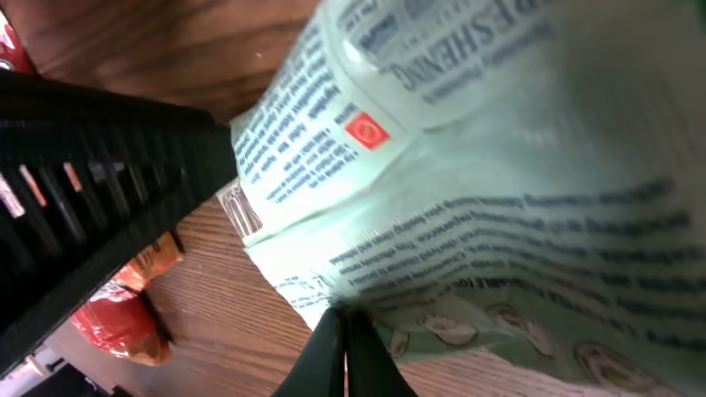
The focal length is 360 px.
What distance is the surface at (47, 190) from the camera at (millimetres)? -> The depth is 73 mm.
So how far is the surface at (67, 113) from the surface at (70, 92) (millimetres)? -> 11 mm
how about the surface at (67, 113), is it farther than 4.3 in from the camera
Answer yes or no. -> no
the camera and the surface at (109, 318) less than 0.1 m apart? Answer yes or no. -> no
